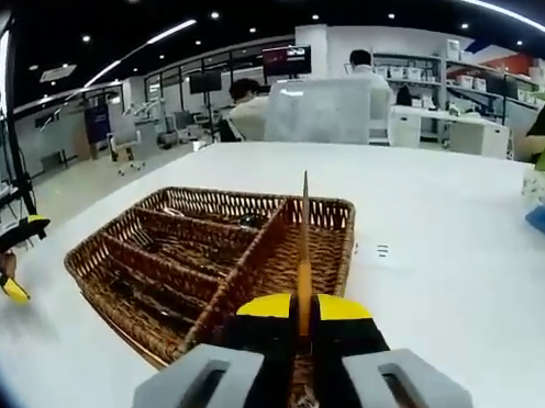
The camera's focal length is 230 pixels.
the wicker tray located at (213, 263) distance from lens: 28 centimeters.
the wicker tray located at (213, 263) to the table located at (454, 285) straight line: 29 centimeters.
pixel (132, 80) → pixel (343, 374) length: 679 centimeters.
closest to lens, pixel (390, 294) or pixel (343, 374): Pixel (343, 374).
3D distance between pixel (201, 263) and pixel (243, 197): 12 centimeters.
